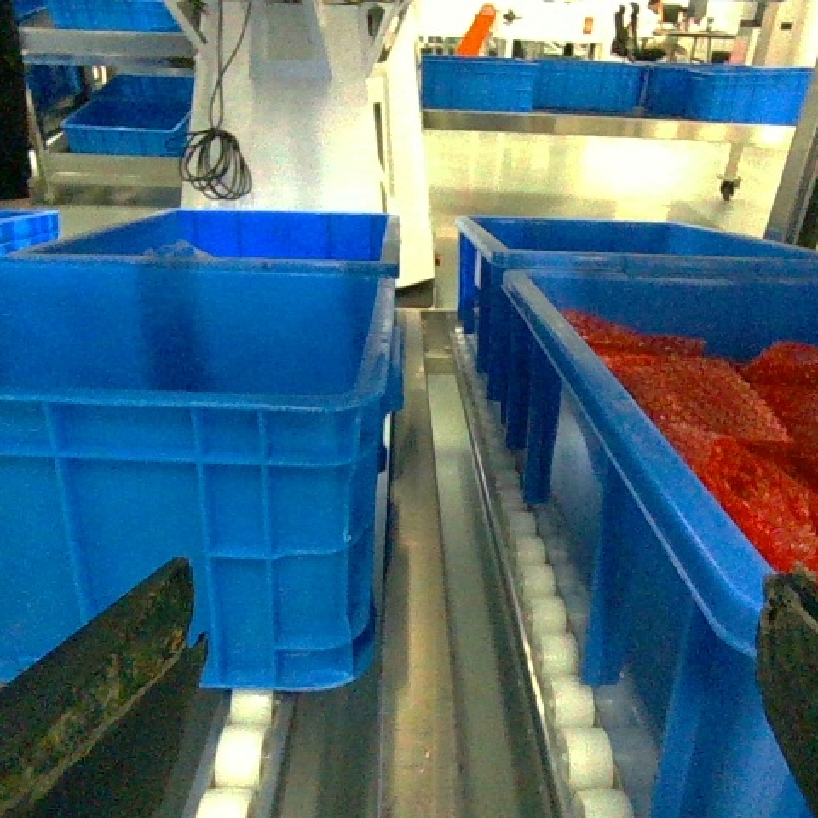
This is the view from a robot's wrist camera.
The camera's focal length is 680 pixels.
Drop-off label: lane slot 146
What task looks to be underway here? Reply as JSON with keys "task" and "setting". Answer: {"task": "moving or sorting packed items between bins", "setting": "roller conveyor work area"}
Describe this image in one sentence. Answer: A gripper's-eye view of open blue plastic bins lined up on roller tracks, with red mesh-like packages in the right one and more bins on metal shelves behind.
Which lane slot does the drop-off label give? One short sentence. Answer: The label gives lane slot 146.
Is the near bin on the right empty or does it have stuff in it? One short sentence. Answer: It has red packages in it.
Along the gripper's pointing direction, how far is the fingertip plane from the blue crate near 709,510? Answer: 10.2cm
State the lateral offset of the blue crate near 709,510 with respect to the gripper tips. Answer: 8.5cm right
